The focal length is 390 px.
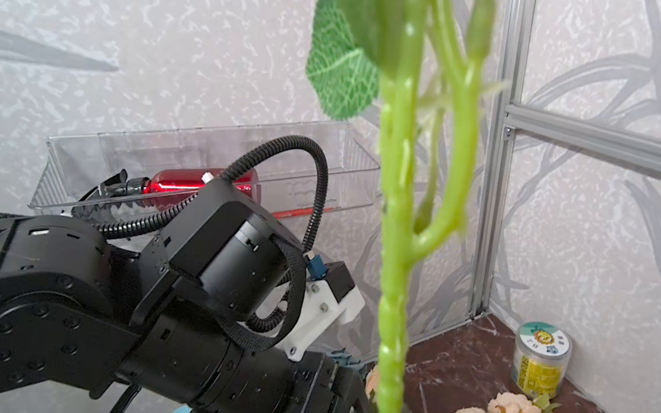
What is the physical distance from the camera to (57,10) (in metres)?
0.44

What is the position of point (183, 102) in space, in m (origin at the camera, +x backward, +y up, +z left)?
(-0.506, 0.117, 0.174)

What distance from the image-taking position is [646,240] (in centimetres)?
47.7

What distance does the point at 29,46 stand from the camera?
442 mm

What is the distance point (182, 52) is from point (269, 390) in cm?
38.0

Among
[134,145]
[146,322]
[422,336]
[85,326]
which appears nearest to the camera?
[85,326]

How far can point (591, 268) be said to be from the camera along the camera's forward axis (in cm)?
56.4

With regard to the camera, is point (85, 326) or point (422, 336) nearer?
point (85, 326)

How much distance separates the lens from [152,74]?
48.5 centimetres

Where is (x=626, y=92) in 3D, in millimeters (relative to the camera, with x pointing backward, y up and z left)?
(-477, 144, -401)

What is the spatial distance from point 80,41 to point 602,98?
25.56 inches

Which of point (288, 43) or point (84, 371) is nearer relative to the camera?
point (84, 371)

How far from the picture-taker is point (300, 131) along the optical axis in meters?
0.56

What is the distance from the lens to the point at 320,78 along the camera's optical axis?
10.1 cm

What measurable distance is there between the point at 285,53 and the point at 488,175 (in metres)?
0.42

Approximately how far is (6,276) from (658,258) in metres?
0.65

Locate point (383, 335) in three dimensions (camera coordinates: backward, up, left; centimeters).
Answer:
(-7.7, -2.5, -1.1)

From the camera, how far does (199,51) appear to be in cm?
49.3

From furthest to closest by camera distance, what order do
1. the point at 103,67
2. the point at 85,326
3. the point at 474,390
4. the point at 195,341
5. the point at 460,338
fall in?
the point at 460,338
the point at 474,390
the point at 103,67
the point at 195,341
the point at 85,326

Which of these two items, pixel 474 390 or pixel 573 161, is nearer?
pixel 573 161

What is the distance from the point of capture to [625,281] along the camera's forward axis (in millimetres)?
516

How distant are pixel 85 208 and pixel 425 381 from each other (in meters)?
0.53

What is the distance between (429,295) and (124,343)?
2.153ft
